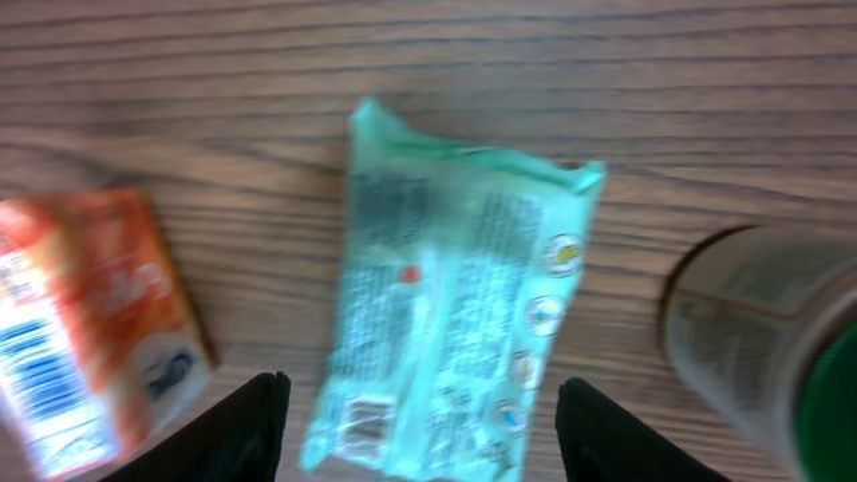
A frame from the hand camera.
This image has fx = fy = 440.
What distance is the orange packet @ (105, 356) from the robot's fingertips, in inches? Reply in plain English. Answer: The gap from the gripper tips to the orange packet @ (105, 356) is around 3.5 inches.
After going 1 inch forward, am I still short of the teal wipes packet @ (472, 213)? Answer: yes
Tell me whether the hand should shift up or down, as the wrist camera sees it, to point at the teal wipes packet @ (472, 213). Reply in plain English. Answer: In the camera picture, the jaws need to travel toward the teal wipes packet @ (472, 213) by going up.
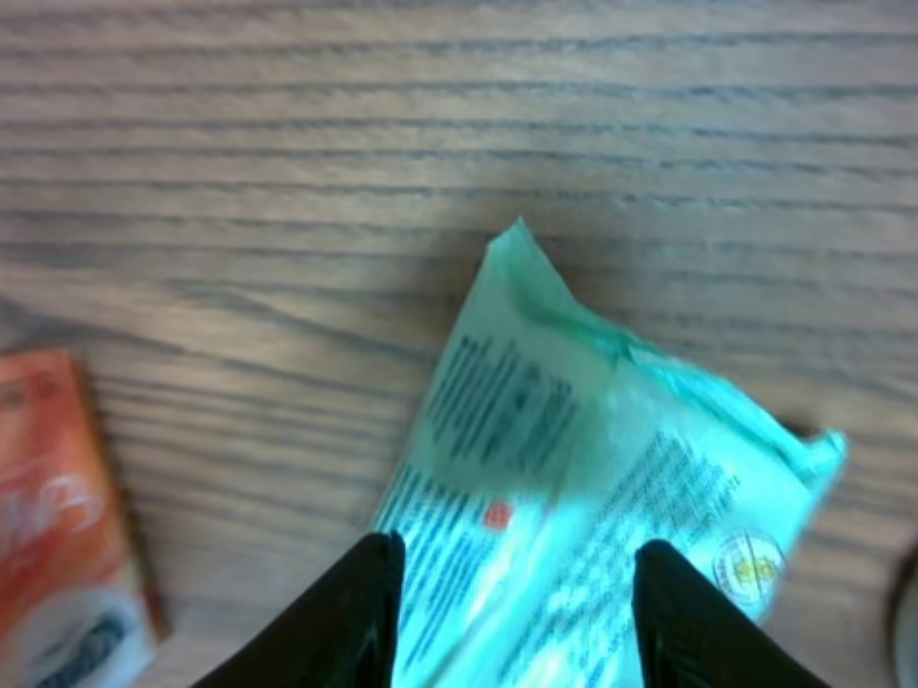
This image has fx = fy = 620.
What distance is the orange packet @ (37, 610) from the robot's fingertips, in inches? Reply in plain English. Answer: The gap from the gripper tips to the orange packet @ (37, 610) is around 3.8 inches.
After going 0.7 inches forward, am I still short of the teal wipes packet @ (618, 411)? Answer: yes
